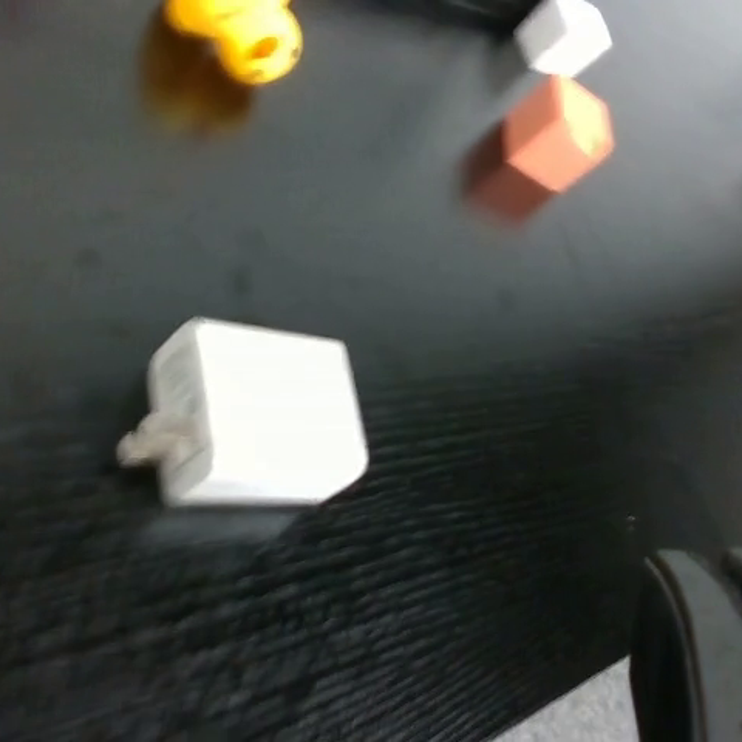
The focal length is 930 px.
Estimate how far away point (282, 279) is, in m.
0.332
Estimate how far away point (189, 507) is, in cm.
26.4
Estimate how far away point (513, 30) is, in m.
0.550
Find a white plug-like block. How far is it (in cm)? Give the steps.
Position in the image: (252, 424)
Endpoints: (152, 411), (359, 411)
Span in the image = 359 - 152 = 207 px
Real span ~ 6.0 cm
Distance = focal length * real span / span in the image = 930 * 6.0 / 207 = 27.0 cm
